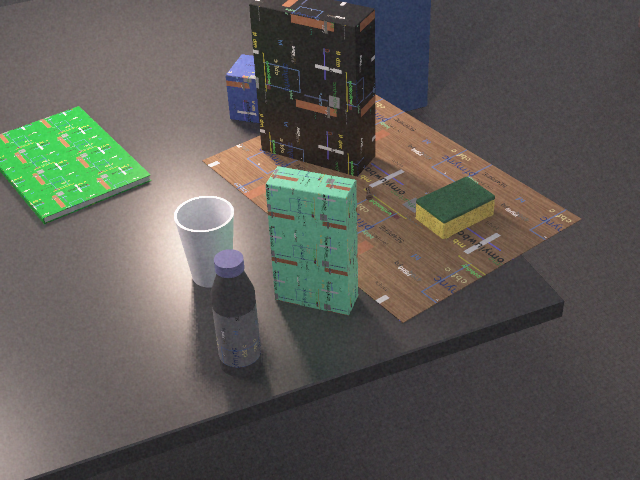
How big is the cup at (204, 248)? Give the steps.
Physical size ≈ 10.8 cm
Opposite edges: (204, 196), (204, 286)
Size in pixels = 286 − 196 = 90 px
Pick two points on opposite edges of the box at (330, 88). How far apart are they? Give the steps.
Physical size ≈ 16.3 cm
Opposite edges: (256, 88), (374, 88)
Size in pixels = 374 − 256 = 118 px
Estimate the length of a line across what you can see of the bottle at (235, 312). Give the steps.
Physical size ≈ 4.4 cm
Opposite edges: (213, 315), (256, 310)
Size in pixels = √((256 − 213)² + (315 − 310)²) = 43 px
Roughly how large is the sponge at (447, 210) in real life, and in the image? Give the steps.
Physical size ≈ 9.5 cm
Opposite edges: (422, 223), (488, 191)
Size in pixels = √((488 − 422)² + (223 − 191)²) = 73 px
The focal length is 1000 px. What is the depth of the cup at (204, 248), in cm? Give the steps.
Distance from the camera = focal length × physical size / size in pixels = 1000 × 10.8 / 90 = 120.0 cm
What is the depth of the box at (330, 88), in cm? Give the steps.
Distance from the camera = focal length × physical size / size in pixels = 1000 × 16.3 / 118 = 138.1 cm
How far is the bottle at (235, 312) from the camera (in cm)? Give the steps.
Distance from the camera = focal length × physical size / size in pixels = 1000 × 4.4 / 43 = 102.3 cm
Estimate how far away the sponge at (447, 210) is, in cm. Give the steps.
Distance from the camera = focal length × physical size / size in pixels = 1000 × 9.5 / 73 = 130.1 cm
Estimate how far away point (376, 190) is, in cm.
134.3
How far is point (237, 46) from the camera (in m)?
1.679
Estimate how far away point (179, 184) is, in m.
1.372
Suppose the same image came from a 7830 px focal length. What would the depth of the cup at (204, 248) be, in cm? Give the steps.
Distance from the camera = focal length × physical size / size in pixels = 7830 × 10.8 / 90 = 939.6 cm
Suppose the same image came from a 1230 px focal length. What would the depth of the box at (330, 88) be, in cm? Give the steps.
Distance from the camera = focal length × physical size / size in pixels = 1230 × 16.3 / 118 = 169.9 cm
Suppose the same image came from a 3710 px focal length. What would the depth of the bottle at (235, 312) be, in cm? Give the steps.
Distance from the camera = focal length × physical size / size in pixels = 3710 × 4.4 / 43 = 379.6 cm
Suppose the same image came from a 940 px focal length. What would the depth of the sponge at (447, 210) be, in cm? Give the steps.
Distance from the camera = focal length × physical size / size in pixels = 940 × 9.5 / 73 = 122.3 cm
